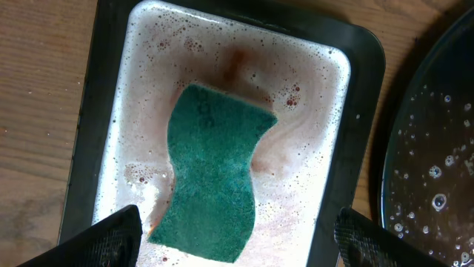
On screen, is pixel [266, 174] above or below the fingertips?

Above.

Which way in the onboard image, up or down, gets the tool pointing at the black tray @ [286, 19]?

up

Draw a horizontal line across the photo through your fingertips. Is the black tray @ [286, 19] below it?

No.

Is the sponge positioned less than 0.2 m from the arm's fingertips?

Yes.

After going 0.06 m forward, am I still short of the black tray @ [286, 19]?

Yes.

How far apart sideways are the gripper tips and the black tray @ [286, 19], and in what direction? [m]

0.037 right

